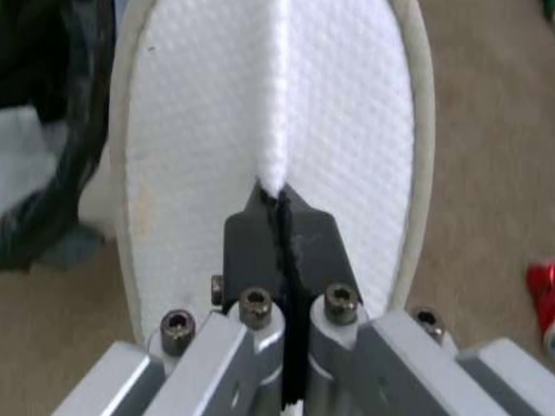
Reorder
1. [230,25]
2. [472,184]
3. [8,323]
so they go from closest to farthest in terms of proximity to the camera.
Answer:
[230,25], [8,323], [472,184]

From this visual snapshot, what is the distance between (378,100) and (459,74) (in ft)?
3.223

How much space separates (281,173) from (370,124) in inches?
1.41

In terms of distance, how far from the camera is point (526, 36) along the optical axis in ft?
3.888

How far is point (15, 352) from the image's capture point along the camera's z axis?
17.98 inches

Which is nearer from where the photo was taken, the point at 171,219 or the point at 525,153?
the point at 171,219

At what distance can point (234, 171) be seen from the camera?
0.138 m

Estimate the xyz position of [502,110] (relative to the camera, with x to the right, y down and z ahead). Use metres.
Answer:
(0.533, -0.175, 0.991)

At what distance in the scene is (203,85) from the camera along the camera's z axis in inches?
5.33

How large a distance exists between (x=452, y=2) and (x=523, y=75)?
240 mm

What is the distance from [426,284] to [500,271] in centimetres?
16.9

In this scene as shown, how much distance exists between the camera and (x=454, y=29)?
3.593ft

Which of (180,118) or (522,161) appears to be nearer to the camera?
(180,118)

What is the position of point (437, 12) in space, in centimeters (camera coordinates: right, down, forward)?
(43.2, -40.2, 111.1)

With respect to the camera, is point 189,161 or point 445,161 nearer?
point 189,161

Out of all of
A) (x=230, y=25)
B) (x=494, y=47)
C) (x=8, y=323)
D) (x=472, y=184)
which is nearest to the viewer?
(x=230, y=25)

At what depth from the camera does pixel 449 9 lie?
1134mm

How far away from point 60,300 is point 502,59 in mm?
1140

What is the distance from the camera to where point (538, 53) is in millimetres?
1162

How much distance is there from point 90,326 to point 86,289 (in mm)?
41

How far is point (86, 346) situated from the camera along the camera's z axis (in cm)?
48.6

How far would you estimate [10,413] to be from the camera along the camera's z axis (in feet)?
1.412

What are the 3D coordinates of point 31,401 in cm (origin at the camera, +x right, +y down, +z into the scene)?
(-29.9, 17.7, 44.2)
